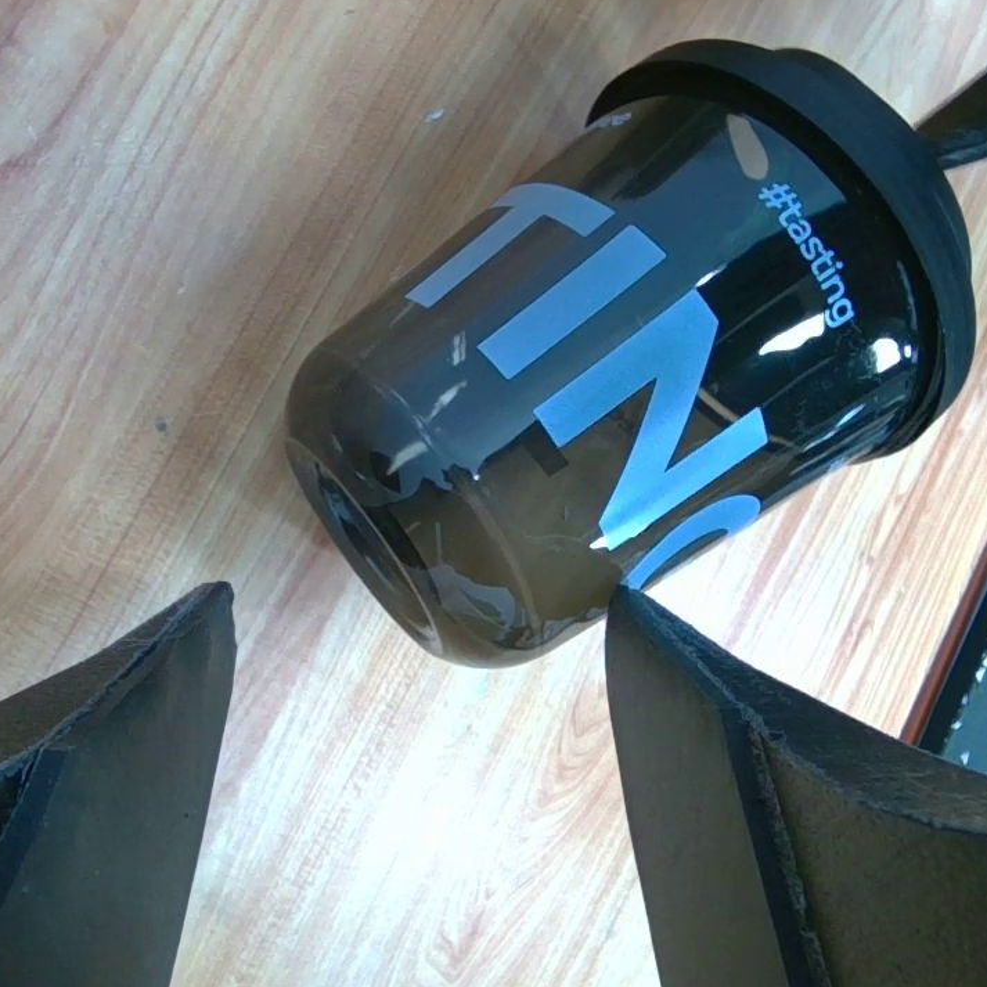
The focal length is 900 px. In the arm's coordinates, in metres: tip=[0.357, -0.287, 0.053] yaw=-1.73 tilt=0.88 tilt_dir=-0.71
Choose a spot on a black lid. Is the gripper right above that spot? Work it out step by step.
Black lid: pixel (788, 78)
Spot straight below the gripper: (417, 614)
Gap right in the image ≈ 0.051 m
Gap up in the image ≈ 0.086 m
Image right, in the arm's axes = (cos(yaw), sin(yaw)) = (cos(-1.73), sin(-1.73)) = (-0.159, -0.987)
Image up, in the arm's axes = (-sin(yaw), cos(yaw)) = (0.987, -0.159)
Move = gap right * image right + gap up * image up = 0.051 * (-0.159, -0.987) + 0.086 * (0.987, -0.159) = (0.077, -0.064) m
New position = tip + move = (0.357, -0.287) + (0.077, -0.064) = (0.434, -0.351) m
Distance to move = sqrt(0.077^2 + (-0.064)^2) = 0.100 m
Lined up (within 0.02 m)? 0.100 >= 0.02, so no
